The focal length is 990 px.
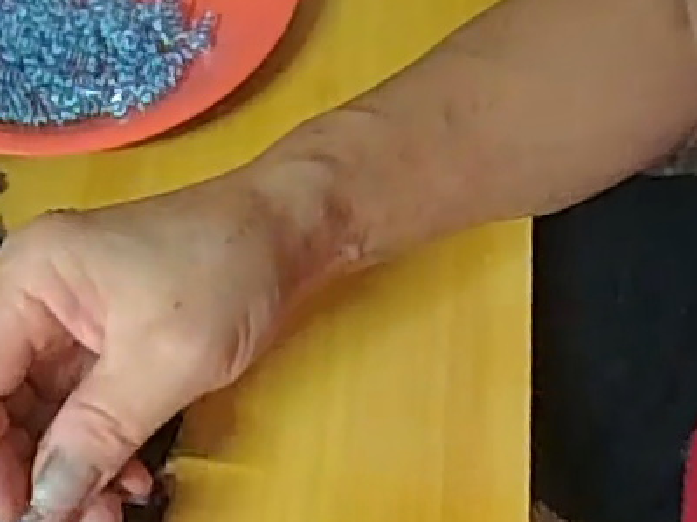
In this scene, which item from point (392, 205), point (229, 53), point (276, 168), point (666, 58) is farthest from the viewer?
point (229, 53)

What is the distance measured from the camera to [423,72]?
13.01 inches

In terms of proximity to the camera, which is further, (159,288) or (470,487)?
(470,487)

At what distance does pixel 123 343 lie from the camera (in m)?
0.244

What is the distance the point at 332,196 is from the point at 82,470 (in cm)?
10.5

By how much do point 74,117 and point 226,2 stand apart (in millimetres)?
85

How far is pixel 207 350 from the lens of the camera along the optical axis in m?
0.246

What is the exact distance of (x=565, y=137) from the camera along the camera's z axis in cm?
35.1

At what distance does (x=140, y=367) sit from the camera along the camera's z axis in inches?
9.58

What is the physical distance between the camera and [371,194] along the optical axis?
304mm

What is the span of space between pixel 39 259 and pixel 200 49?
0.176m

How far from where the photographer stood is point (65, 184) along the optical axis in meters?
0.375

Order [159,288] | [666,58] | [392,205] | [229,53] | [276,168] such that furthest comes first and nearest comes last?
[229,53] > [666,58] > [392,205] > [276,168] > [159,288]

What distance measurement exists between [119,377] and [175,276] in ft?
0.095

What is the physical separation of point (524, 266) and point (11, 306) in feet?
0.623

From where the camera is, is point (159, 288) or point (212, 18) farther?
point (212, 18)

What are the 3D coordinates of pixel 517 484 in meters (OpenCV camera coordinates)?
(0.054, 0.073, 0.340)

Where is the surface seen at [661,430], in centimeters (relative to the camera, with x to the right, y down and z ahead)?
(12.5, 6.8, 43.1)

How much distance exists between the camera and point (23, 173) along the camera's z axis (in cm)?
37.2

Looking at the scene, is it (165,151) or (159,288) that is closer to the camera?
(159,288)

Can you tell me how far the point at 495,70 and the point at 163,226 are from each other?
0.451ft

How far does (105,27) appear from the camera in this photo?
38.8cm

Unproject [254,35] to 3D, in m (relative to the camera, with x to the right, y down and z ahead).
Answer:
(-0.038, -0.091, 0.391)
